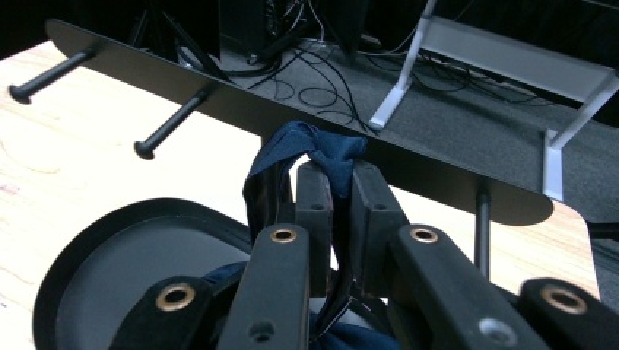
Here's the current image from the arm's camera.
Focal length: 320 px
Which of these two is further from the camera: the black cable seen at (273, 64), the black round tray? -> That would be the black cable.
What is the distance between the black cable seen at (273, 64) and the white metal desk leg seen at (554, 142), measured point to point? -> Estimated: 135.7 centimeters.
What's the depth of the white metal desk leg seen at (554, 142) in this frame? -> The white metal desk leg seen at (554, 142) sits about 136.1 centimeters away.
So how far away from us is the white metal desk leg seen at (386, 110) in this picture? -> It's roughly 143.9 centimeters from the lens.
